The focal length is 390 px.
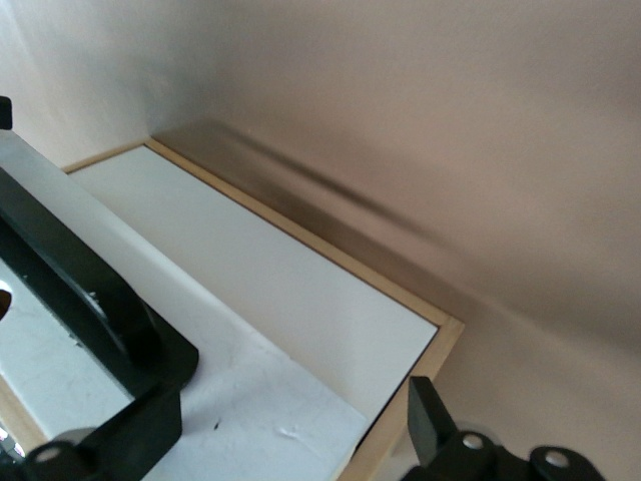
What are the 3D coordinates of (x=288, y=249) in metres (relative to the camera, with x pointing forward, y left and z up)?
(0.286, 0.025, -0.005)

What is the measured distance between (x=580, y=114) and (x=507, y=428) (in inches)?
8.73

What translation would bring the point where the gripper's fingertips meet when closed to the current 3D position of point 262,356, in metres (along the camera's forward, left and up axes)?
(0.001, 0.015, 0.011)

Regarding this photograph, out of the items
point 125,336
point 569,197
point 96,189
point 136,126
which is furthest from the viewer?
point 136,126

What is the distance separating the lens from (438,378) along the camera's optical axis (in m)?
0.292

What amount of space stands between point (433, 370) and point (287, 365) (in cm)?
10.1

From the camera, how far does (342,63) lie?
20.3 centimetres

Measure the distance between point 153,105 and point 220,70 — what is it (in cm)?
11.7

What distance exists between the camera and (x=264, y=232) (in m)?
0.296

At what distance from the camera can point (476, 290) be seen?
22.5cm

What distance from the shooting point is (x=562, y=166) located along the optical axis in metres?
0.162

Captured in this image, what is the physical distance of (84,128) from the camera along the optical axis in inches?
19.04

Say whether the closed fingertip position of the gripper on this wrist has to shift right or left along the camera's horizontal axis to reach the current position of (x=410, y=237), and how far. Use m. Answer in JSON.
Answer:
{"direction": "right", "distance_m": 0.064}

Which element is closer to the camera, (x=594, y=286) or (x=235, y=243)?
(x=594, y=286)

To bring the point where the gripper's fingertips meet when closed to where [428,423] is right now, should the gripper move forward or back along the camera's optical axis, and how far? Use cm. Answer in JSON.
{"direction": "back", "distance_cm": 4.5}

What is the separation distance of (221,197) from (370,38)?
18.3 cm

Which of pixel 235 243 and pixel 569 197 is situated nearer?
pixel 569 197

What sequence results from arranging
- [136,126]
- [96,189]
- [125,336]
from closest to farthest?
[125,336], [96,189], [136,126]

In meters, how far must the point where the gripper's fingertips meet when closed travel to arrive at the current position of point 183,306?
0.063

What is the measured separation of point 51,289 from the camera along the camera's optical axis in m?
0.171

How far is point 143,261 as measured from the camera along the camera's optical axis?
0.193 meters

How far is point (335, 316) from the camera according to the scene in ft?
0.803

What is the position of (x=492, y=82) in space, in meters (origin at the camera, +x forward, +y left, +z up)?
(0.162, -0.071, 0.067)

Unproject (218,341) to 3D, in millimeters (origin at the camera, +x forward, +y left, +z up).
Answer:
(168, 45, -43)

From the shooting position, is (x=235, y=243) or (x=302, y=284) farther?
(x=235, y=243)

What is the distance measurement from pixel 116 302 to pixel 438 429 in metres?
0.121

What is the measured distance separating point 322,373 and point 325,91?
15.9 centimetres
